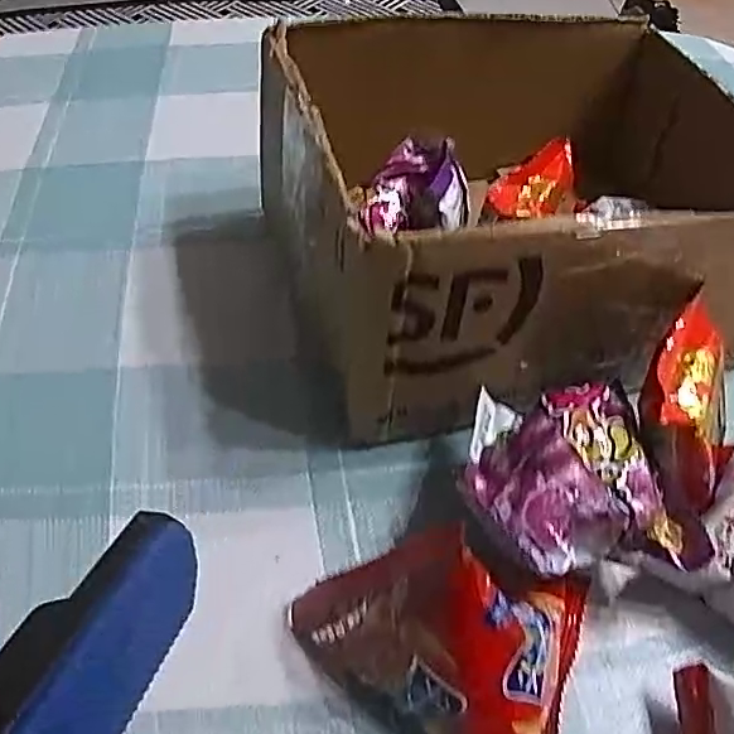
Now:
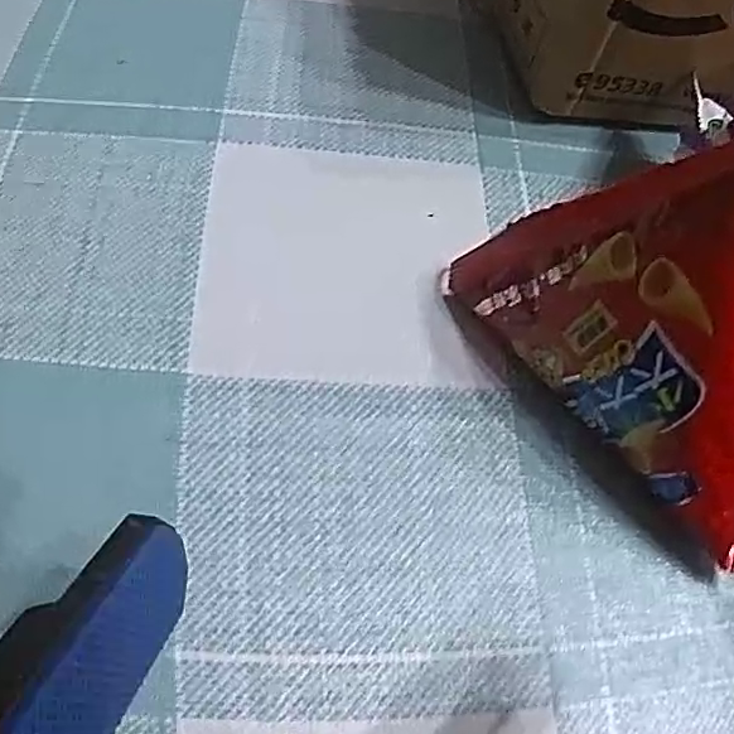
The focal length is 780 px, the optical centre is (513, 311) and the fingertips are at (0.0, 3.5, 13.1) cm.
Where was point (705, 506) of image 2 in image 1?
out of view
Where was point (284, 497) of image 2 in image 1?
out of view
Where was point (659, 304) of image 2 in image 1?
[416, 647]
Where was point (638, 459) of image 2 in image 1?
out of view
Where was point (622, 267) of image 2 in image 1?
[387, 623]
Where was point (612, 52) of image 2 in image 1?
[400, 394]
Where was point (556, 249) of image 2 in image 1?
[349, 600]
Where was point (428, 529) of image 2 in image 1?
out of view
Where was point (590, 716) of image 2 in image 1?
out of view
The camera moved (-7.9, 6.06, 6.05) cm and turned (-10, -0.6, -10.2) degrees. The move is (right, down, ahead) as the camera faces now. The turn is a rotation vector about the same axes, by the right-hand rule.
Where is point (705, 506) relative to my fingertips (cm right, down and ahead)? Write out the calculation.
Match in image 1: out of view, so can't triangulate
Depth ≈ 19.7 cm
Right of the camera ≈ 5.1 cm
Down from the camera ≈ 5.2 cm
Offset = (right, down, depth) − fingertips = (5.1, 5.2, 19.7) − (0.0, 3.5, 13.1) = (5.1, 1.7, 6.6) cm
Between the fingers? no
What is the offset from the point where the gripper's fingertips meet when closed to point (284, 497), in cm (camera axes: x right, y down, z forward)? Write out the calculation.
Match in image 1: out of view, so can't triangulate
Depth ≈ 18.6 cm
Right of the camera ≈ -5.7 cm
Down from the camera ≈ 4.7 cm
Offset = (right, down, depth) − fingertips = (-5.7, 4.7, 18.6) − (0.0, 3.5, 13.1) = (-5.7, 1.2, 5.5) cm
Between the fingers? no
